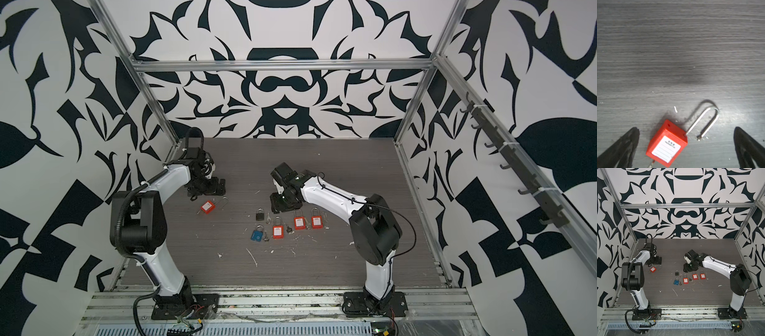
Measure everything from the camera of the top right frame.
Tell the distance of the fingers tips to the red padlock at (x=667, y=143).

About 2.0 in.

